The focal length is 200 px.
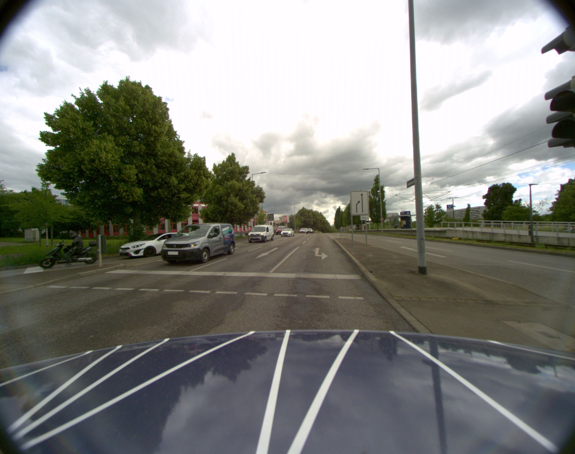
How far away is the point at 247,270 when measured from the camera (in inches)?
308

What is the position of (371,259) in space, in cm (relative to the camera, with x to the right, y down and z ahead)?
(362, 132, 884)

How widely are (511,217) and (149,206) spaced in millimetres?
52027

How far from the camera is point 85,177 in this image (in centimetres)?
1236

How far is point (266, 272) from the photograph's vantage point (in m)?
7.43

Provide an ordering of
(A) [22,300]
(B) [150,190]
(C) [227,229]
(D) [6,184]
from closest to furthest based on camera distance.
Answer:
(A) [22,300] < (C) [227,229] < (B) [150,190] < (D) [6,184]

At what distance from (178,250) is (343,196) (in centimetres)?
1008

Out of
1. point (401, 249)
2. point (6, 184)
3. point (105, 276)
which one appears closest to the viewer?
point (105, 276)

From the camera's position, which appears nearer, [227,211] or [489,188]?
[227,211]

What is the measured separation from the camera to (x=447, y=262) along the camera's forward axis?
8.65m

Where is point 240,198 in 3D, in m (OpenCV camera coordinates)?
(-6.75, -4.31, 28.30)

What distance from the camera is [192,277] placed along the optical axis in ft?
22.6

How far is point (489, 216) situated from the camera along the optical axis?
46500 millimetres

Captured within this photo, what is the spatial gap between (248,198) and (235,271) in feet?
71.0

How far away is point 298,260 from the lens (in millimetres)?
9638

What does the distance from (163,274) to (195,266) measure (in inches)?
63.8

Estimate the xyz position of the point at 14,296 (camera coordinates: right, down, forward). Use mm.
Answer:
(-7042, 1717, 5187)

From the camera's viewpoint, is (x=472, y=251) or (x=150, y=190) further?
(x=150, y=190)

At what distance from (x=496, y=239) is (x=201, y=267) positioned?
1023 inches

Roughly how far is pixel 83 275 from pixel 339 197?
1270 cm

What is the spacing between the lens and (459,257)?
10024 mm

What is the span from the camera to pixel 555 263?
815cm

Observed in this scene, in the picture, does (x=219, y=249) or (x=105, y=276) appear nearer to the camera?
(x=105, y=276)
